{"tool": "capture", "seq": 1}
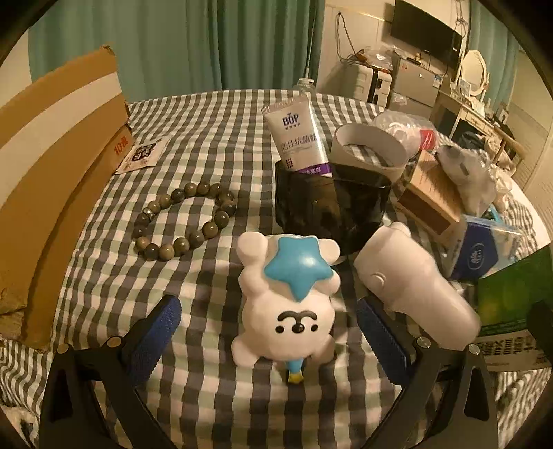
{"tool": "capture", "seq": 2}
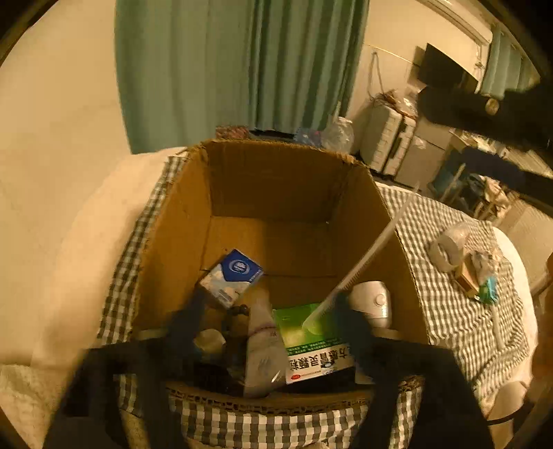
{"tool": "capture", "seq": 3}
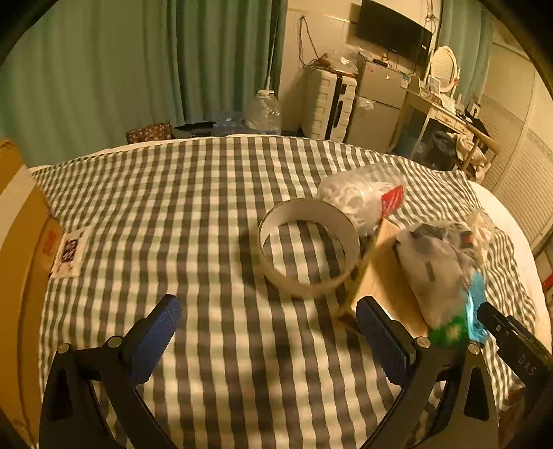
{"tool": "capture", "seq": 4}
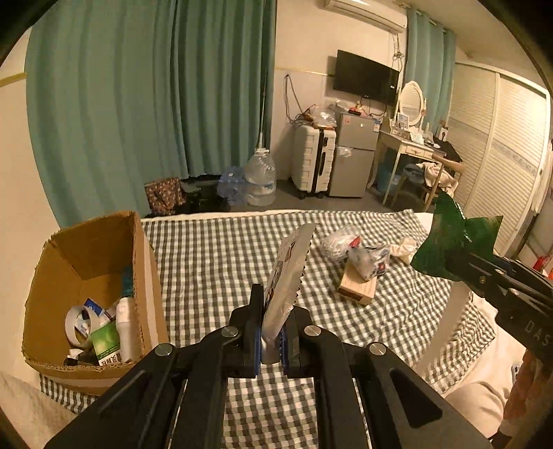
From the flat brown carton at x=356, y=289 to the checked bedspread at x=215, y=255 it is 30.0 cm.
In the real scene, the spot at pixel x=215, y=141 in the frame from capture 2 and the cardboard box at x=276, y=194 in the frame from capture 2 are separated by 11.8 cm, point to point.
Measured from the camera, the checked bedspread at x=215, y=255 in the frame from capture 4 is 45.2 cm away.
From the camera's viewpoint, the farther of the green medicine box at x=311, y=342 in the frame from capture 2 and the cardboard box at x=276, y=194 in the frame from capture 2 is the cardboard box.
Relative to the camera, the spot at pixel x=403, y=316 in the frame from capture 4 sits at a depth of 33.8 cm.
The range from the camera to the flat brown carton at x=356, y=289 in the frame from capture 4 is 36.7 cm.
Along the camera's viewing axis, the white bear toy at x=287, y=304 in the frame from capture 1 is 8.9 cm out.
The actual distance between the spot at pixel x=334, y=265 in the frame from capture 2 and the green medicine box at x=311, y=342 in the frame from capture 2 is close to 16.0 cm.
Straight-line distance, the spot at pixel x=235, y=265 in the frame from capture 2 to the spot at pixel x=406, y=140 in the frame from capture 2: 174.5 cm.
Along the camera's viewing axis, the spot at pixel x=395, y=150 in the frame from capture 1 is 19.0 cm out.
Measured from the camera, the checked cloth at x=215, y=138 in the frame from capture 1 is 24.7 cm away.
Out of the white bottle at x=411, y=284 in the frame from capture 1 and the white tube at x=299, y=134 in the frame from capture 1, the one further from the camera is the white tube.
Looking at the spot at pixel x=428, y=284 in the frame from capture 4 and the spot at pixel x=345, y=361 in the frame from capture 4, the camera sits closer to the spot at pixel x=345, y=361 in the frame from capture 4.
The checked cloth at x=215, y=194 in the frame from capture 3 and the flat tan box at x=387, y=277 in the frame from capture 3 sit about 18.1 cm from each other.
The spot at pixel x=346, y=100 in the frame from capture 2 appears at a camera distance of 152.2 cm.
